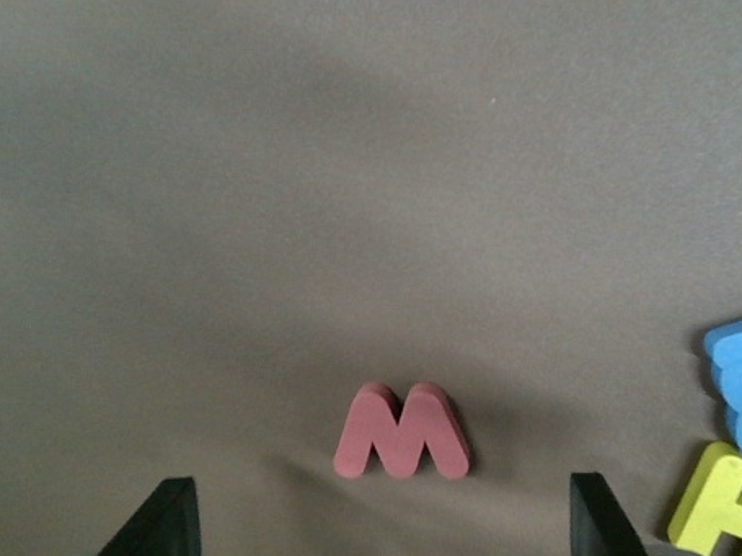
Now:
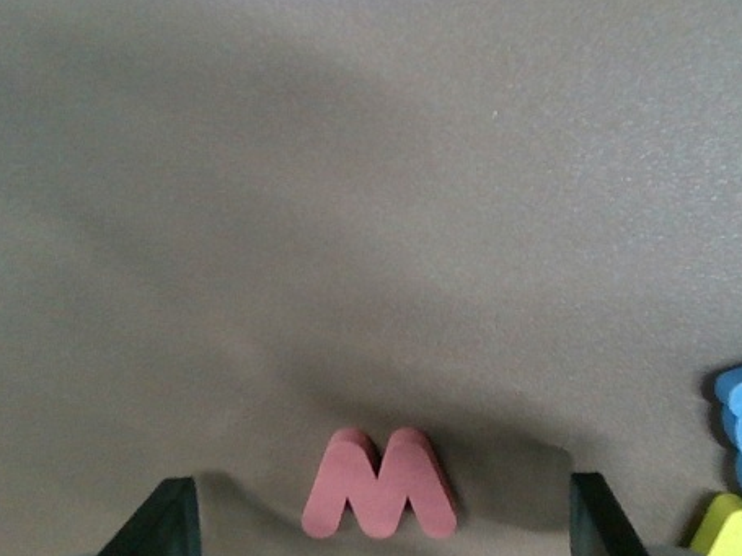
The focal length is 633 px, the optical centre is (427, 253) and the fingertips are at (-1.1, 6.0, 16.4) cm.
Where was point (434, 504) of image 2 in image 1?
[449, 450]
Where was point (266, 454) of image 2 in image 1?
[302, 405]
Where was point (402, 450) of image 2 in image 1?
[420, 402]
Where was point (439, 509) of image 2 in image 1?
[453, 454]
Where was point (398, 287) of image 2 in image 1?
[413, 258]
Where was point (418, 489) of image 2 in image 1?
[434, 437]
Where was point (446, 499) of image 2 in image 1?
[459, 446]
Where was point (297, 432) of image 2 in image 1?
[329, 386]
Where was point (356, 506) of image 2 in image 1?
[380, 451]
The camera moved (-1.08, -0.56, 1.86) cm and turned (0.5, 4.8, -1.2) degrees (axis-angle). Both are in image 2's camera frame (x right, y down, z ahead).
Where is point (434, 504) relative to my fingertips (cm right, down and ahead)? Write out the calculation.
Match in image 1: (449, 450)
Lens distortion: small
Corrected for the turn = (449, 450) rotated by (-0.5, -4.8, 1.2) degrees = (392, 456)
Disparity in y = 456 - 504 = -48 px
Pixels from centre = 456 - 253 = 203 px
Depth = (focal length · move down - pixels from centre · move ahead) / disparity = (633 · (-0.56) - 203 · 1.86) / (-48) = (-354.48 - 377.58) / (-48) = -732.06 / (-48) = 15.3 cm
Right of the camera = (x - centre x) · depth / focal length = (434 - 427) · 15.3 / 633 = 0.2 cm
Down from the camera = (y - centre y) · depth / focal length = (504 - 253) · 15.3 / 633 = 6.1 cm
Offset = (right, down, depth) - fingertips = (0.2, 6.1, 15.3) - (-1.1, 6.0, 16.4) = (1.3, 0.1, -1.1) cm
Between the fingers? yes
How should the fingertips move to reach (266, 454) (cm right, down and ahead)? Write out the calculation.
Match in image 1: (302, 405)
Lens distortion: small
Corrected for the turn = (302, 405) rotated by (-0.5, -4.8, 1.2) degrees = (242, 411)
Disparity in y = 411 - 454 = -43 px
Pixels from centre = 411 - 253 = 158 px
Depth = (focal length · move down - pixels from centre · move ahead) / disparity = (633 · (-0.56) - 158 · 1.86) / (-43) = (-354.48 - 293.88) / (-43) = -648.36 / (-43) = 15.1 cm
Right of the camera = (x - centre x) · depth / focal length = (266 - 427) · 15.1 / 633 = -3.8 cm
Down from the camera = (y - centre y) · depth / focal length = (454 - 253) · 15.1 / 633 = 4.8 cm
Offset = (right, down, depth) - fingertips = (-3.8, 4.8, 15.1) - (-1.1, 6.0, 16.4) = (-2.7, -1.2, -1.3) cm
Between the fingers? maybe
